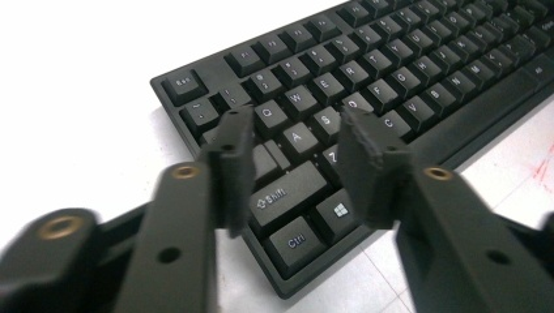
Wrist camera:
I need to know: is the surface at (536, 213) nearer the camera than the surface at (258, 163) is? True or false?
False.

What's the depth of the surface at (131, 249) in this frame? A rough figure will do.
0.07 meters.

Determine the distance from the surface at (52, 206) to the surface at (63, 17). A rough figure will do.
0.14 meters.

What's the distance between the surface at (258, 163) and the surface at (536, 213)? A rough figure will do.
0.15 meters.

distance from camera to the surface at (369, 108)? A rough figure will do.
0.15 meters.

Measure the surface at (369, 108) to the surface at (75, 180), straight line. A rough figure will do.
0.15 meters.

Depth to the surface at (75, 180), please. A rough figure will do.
0.14 meters.

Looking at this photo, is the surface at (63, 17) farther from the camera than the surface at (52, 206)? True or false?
True.

